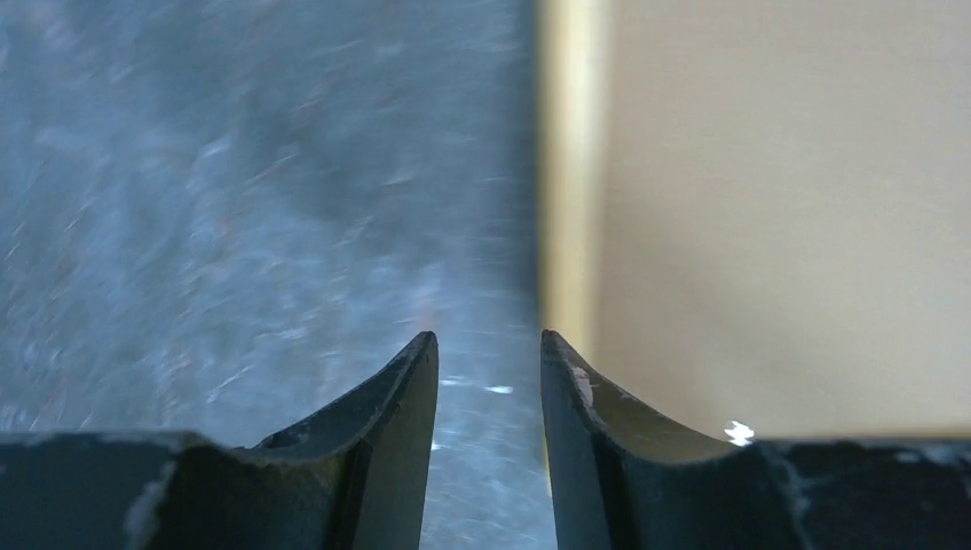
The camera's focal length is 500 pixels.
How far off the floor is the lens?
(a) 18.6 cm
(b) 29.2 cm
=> a
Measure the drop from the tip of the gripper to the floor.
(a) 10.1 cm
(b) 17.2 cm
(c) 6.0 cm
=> c
